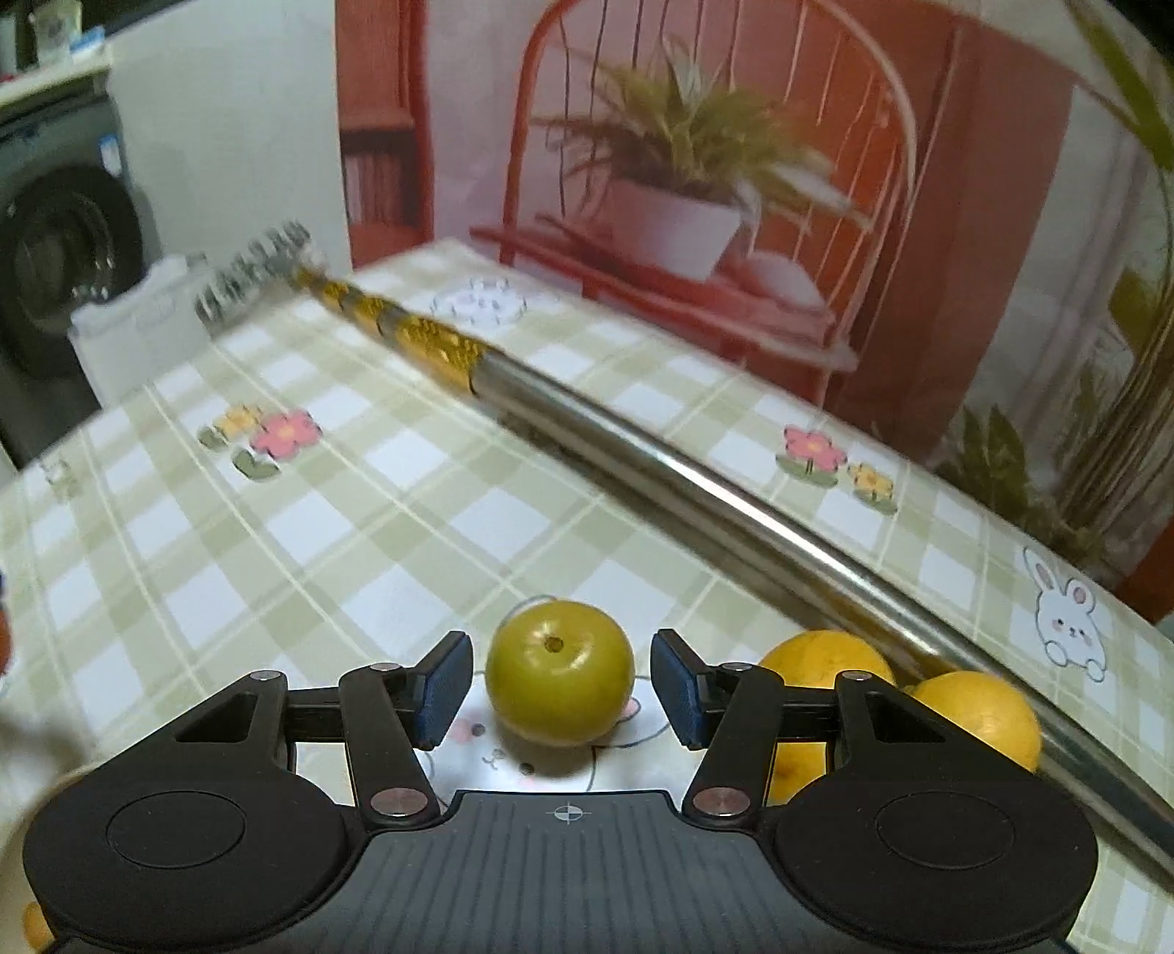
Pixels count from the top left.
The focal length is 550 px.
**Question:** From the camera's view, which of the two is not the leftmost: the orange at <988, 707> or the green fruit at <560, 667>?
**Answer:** the orange

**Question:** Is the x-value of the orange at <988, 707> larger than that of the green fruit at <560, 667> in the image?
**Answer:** yes

